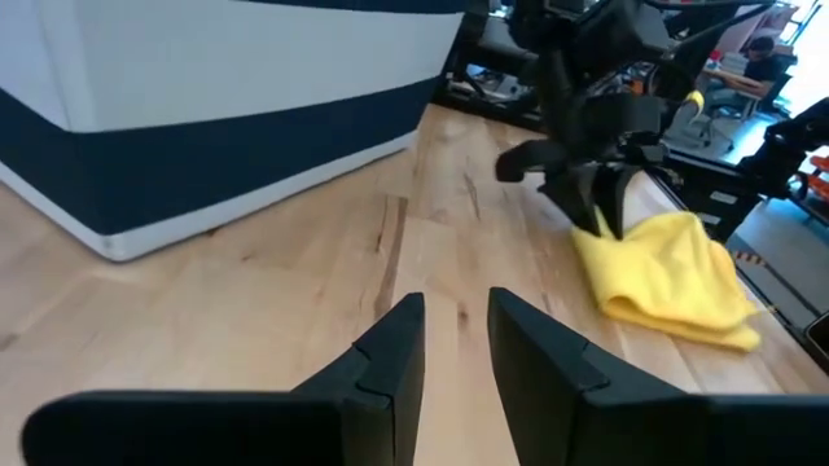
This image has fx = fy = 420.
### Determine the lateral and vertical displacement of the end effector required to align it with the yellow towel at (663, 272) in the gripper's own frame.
In the end effector's frame, pointing the fingers straight at the yellow towel at (663, 272) calls for a shift of 21.0 centimeters to the right and 10.2 centimeters down.

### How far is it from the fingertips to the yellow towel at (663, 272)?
From the end effector fingertips to the yellow towel at (663, 272) it is 33.9 centimeters.

